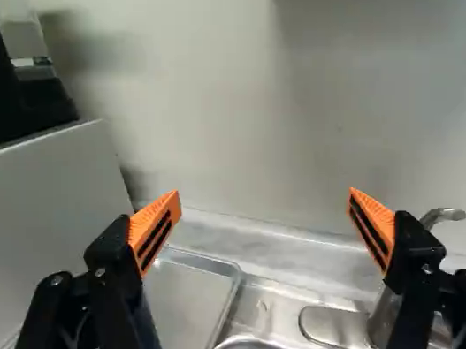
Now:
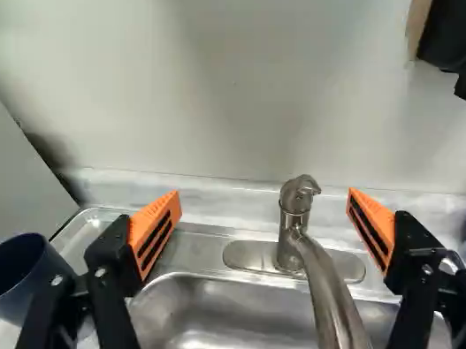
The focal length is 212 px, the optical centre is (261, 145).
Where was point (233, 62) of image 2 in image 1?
[335, 112]
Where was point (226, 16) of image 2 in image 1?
[338, 71]
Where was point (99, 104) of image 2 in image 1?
[190, 143]
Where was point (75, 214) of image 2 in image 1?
hidden
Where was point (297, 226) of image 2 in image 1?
hidden
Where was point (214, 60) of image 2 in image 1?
[316, 109]
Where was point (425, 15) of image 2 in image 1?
out of view
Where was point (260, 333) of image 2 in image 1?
out of view
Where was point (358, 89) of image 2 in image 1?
out of view
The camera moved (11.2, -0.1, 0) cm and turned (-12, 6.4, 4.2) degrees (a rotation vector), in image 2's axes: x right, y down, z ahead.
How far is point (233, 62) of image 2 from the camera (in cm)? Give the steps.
In image 1: (335, 112)
Lens distortion: small
Without the rotation = (335, 112) rotated by (12, -6.4, -4.2) degrees = (308, 61)
Parallax in x = 308 − 233 = 75 px
Pixels from centre = 308 − 261 = 47 px
Depth = (focal length × move right − pixels from centre × move ahead) / parallax = (212 × 11.2 − 47 × 0) / 75 = (2374.4 − 0) / 75 = 2374.4 / 75 = 31.7 cm
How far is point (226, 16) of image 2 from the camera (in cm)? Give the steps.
In image 1: (338, 71)
Lens distortion: small
Without the rotation = (338, 71) rotated by (12, -6.4, -4.2) degrees = (311, 15)
Parallax in x = 311 − 226 = 85 px
Pixels from centre = 311 − 261 = 50 px
Depth = (focal length × move right − pixels from centre × move ahead) / parallax = (212 × 11.2 − 50 × 0) / 85 = (2374.4 − 0) / 85 = 2374.4 / 85 = 27.9 cm
